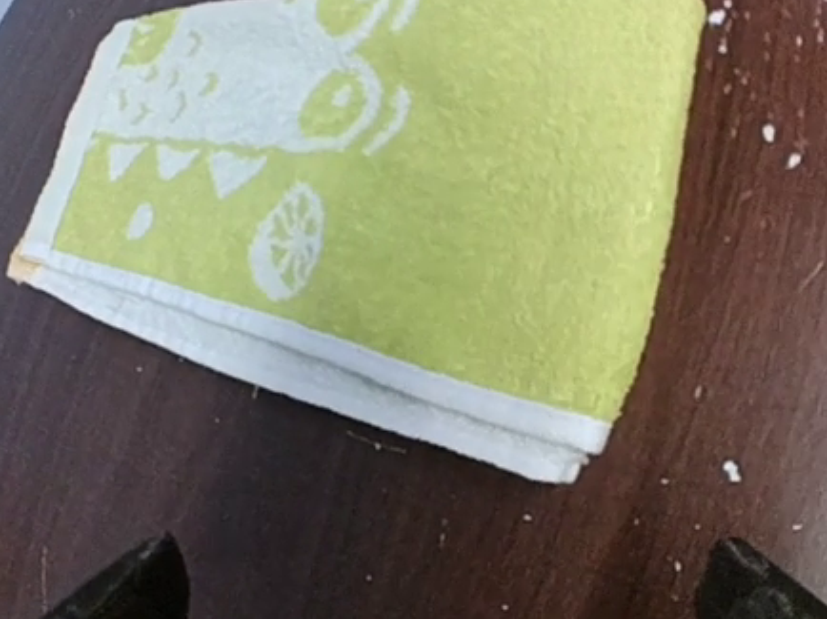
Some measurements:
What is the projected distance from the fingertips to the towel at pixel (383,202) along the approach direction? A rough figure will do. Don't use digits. ten centimetres
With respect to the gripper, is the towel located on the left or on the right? left
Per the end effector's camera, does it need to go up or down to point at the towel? up
